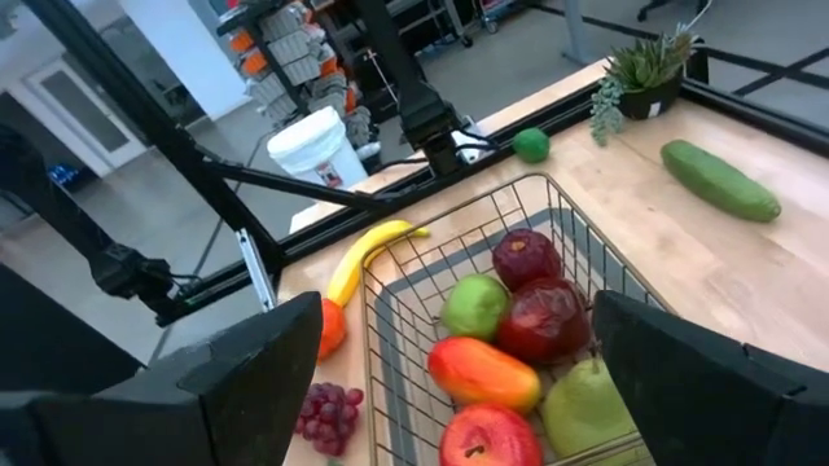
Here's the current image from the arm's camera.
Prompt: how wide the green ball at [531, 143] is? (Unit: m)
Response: 0.058 metres.

